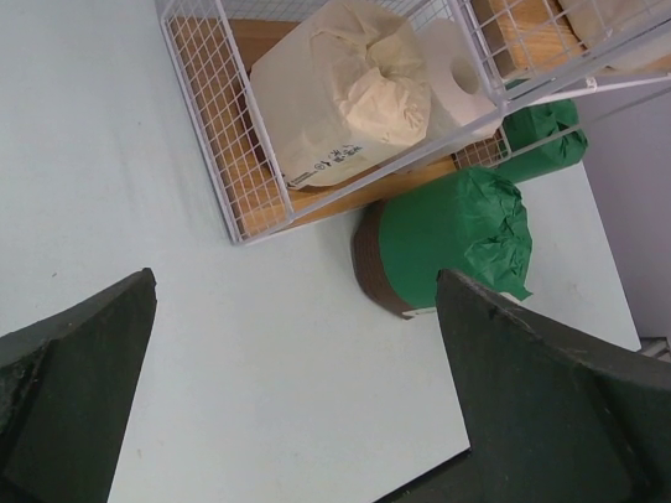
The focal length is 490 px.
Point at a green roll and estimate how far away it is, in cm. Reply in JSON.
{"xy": [463, 222], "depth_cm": 36.1}
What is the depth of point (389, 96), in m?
0.313
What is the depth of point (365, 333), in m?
0.431
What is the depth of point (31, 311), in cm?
29.0
